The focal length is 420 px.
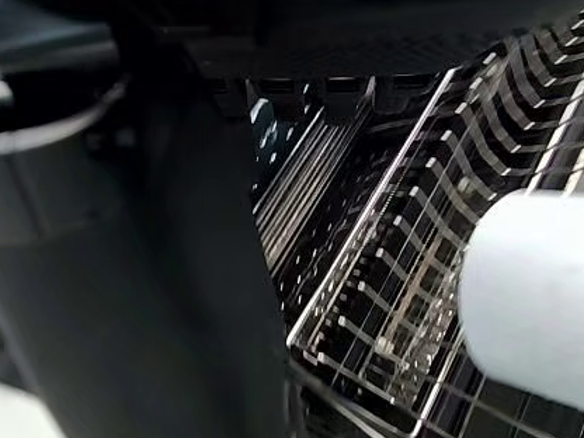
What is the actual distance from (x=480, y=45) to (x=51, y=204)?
2.52 inches

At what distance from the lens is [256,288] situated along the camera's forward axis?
0.067 m

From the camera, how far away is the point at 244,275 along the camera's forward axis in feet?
0.213

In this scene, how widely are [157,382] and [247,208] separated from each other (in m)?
0.027

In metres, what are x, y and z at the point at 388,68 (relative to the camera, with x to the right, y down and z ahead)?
(0.016, -0.026, 0.071)

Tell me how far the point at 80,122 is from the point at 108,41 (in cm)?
1.2

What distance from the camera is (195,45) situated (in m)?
0.063

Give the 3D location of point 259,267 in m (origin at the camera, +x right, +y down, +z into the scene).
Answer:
(-0.005, 0.008, 0.068)

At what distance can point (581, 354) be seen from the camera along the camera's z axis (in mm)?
121

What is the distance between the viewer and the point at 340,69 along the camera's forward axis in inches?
2.81

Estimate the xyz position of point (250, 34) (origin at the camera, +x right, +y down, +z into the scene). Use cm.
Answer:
(-0.6, -2.7, 6.0)

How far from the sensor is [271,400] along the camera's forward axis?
0.070 metres

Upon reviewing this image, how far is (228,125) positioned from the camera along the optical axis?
0.067m

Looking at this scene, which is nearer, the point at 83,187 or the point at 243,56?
the point at 83,187

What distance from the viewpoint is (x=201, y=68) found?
0.227 ft

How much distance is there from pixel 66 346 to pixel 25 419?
17.5 cm

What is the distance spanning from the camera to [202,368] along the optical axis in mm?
60
